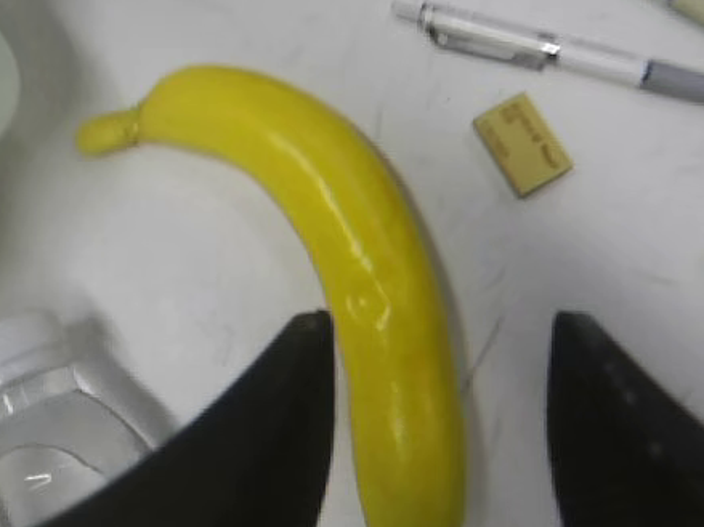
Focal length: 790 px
Looking at this photo, which side of the eraser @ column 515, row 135 holds the bottle @ column 53, row 444, left or right? Answer: left
If this camera image were flipped horizontally twice, which side of the eraser would the bottle @ column 53, row 444 be on: left or right? Answer: left
